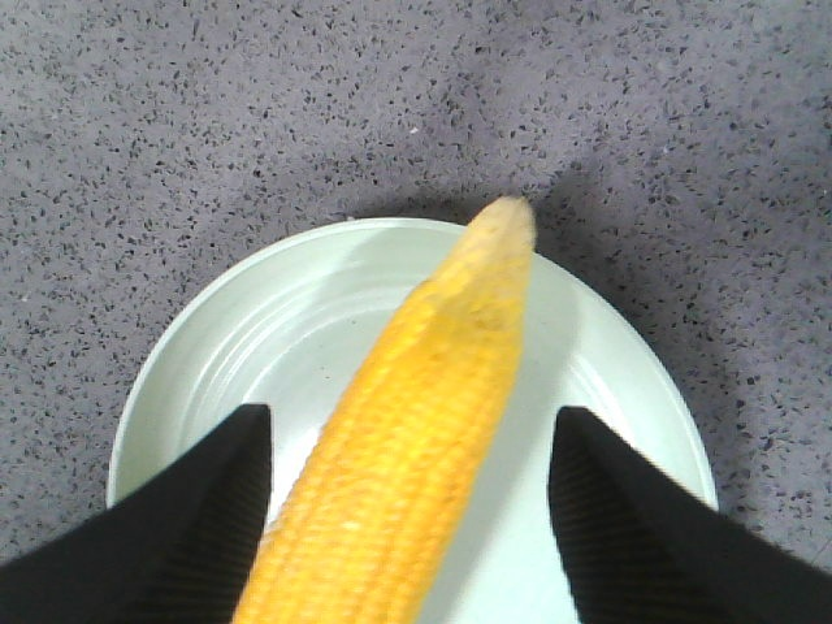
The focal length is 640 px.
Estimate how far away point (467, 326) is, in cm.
16.0
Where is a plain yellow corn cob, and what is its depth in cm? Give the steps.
Pixel: (351, 553)
Edges: (343, 395), (483, 458)
Size in pixels = √((483 - 343)² + (458 - 395)²) = 154 px
Physical size ≈ 3.9 cm
Distance from the camera = focal length · physical size / size in pixels = 640 · 3.9 / 154 = 16.2 cm
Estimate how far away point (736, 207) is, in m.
0.207
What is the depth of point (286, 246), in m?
0.210
